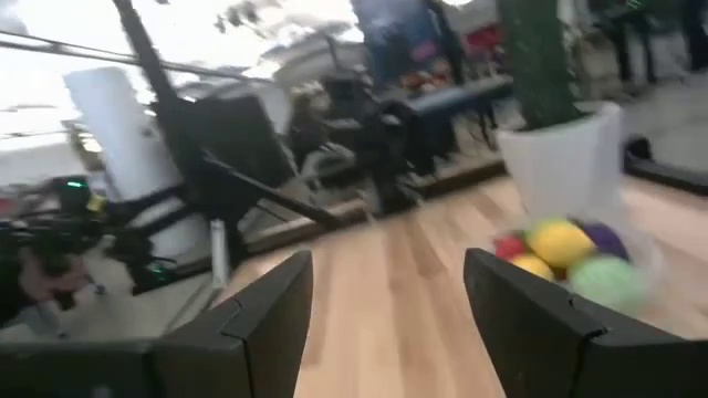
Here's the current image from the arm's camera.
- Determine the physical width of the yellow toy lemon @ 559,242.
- About 0.048 m
